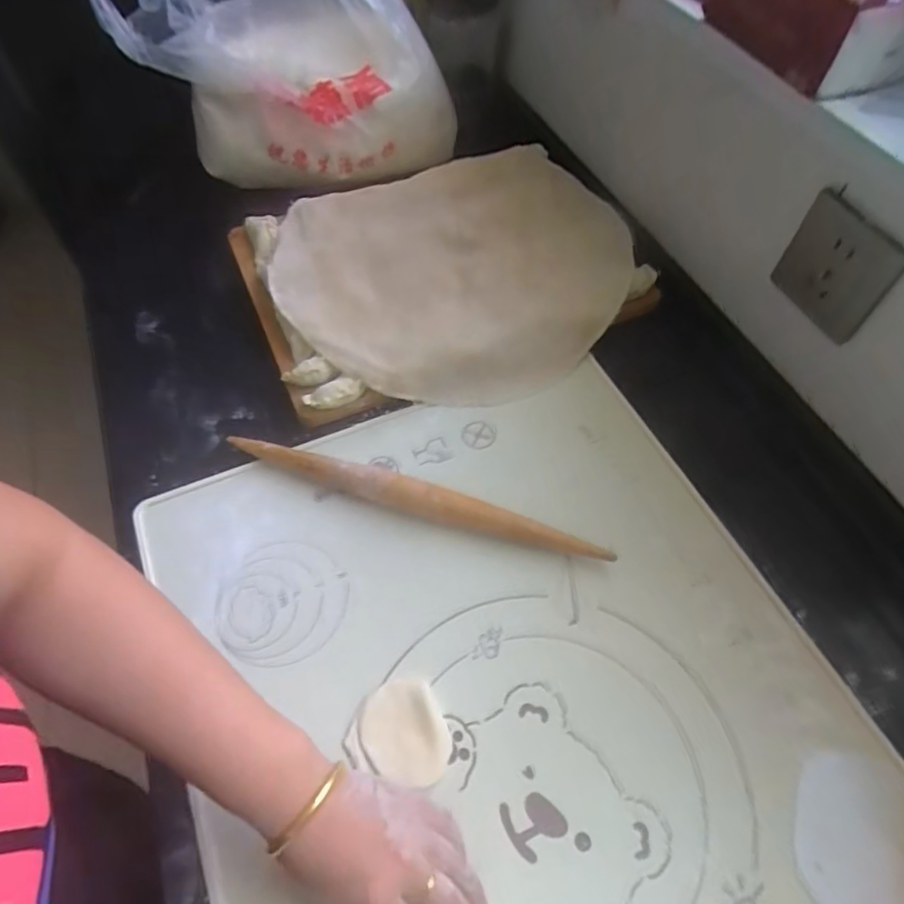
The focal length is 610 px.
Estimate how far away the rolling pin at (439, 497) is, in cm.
50.8
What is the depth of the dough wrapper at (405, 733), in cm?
42.2
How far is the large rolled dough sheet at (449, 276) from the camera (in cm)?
64.1
